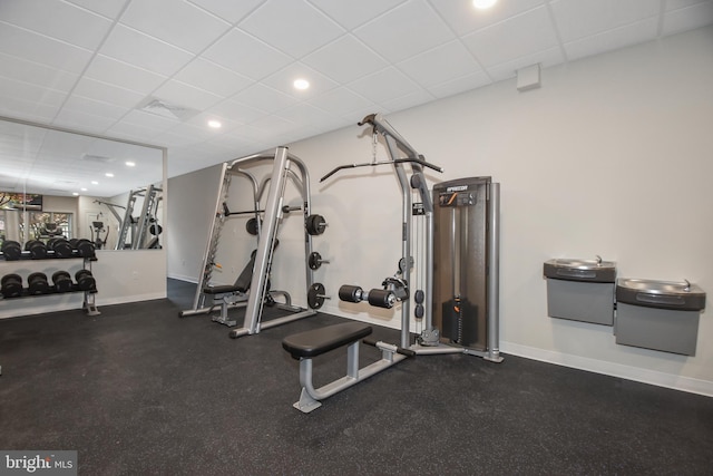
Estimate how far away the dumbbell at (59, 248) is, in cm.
433.6
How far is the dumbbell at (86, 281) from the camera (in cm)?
428.1
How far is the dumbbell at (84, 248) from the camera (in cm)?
448.0
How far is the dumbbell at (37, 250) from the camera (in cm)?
417.6
